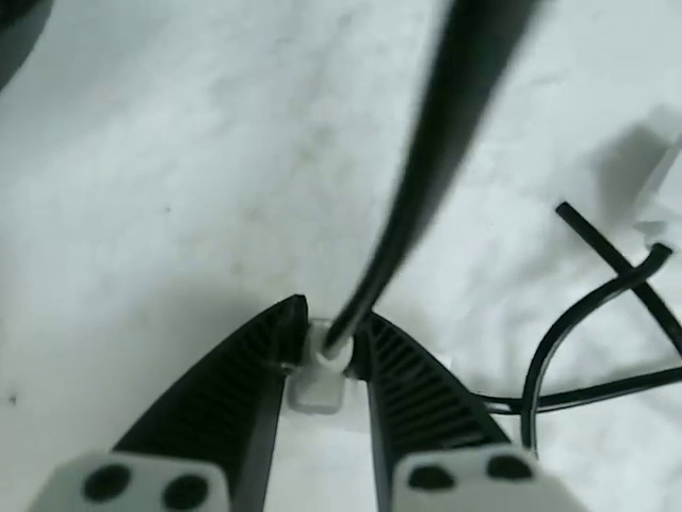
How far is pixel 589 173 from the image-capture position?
16.6cm

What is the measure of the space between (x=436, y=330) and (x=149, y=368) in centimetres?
9.0

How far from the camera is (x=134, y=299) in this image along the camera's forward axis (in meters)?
0.154

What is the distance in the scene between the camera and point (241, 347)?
111 millimetres

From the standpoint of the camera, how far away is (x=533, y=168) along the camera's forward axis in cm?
16.6

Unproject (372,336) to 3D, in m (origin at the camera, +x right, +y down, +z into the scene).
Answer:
(0.009, 0.021, 0.117)

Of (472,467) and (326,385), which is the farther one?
(326,385)

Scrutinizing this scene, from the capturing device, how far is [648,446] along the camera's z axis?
0.149m

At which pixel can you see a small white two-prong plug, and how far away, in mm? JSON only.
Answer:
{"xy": [315, 382], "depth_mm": 120}

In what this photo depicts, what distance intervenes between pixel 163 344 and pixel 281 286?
41 mm

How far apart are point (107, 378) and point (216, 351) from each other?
61 millimetres

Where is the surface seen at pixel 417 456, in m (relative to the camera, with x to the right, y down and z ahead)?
(0.013, 0.033, 0.079)

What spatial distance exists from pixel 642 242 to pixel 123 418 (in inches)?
6.91

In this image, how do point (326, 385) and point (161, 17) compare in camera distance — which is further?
point (161, 17)

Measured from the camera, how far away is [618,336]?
15.6cm

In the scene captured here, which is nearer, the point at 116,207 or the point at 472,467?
the point at 472,467

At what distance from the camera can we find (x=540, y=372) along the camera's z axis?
0.148 metres

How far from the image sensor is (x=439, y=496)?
0.233 feet
